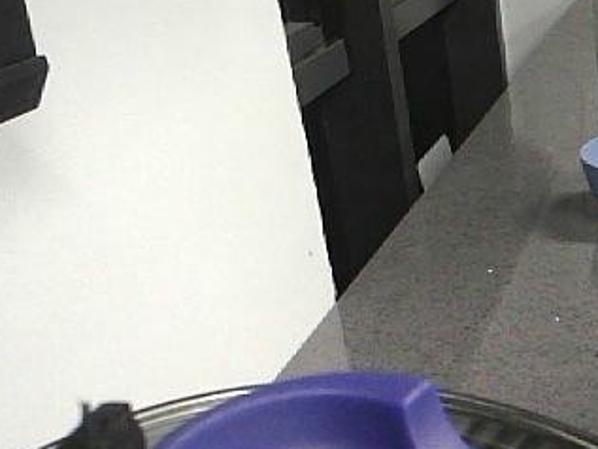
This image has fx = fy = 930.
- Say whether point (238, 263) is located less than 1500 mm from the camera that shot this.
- yep
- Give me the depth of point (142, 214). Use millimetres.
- 597 mm
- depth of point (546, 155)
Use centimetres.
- 114.2 cm
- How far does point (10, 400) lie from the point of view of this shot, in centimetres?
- 49.8 cm
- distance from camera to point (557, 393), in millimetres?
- 668 mm
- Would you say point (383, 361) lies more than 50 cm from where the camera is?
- yep
